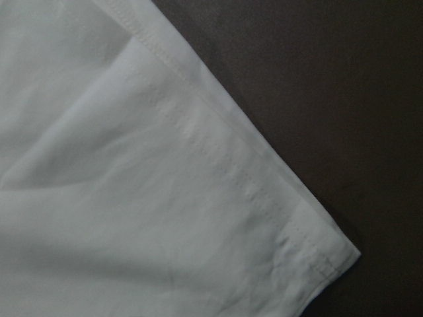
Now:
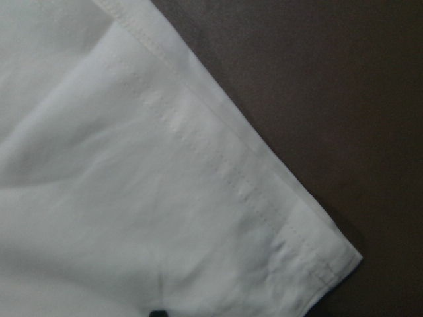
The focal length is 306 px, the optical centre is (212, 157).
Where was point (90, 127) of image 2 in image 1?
[110, 134]
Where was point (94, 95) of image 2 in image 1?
[115, 104]
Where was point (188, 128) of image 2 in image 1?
[200, 134]
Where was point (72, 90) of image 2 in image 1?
[94, 99]
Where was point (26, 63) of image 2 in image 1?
[53, 75]
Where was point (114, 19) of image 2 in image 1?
[132, 35]
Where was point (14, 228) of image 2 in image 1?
[41, 226]
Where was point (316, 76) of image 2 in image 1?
[320, 85]
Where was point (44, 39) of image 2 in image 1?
[69, 53]
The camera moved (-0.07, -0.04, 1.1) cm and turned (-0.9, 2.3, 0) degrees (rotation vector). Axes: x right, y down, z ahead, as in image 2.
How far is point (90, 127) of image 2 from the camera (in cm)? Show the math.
Same point in image 1: (110, 134)
Lens distortion: small
With the camera's turn undone = (110, 134) rotated by (0.9, -2.3, 0) degrees = (96, 129)
Disparity in x = 96 - 90 = 6 px, too small to triangulate
Depth by eye ≈ 15.2 cm
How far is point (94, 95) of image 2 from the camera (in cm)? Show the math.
Same point in image 1: (115, 104)
Lens distortion: small
With the camera's turn undone = (115, 104) rotated by (0.9, -2.3, 0) degrees = (101, 98)
Disparity in x = 101 - 94 = 7 px, too small to triangulate
Depth by eye ≈ 15.2 cm
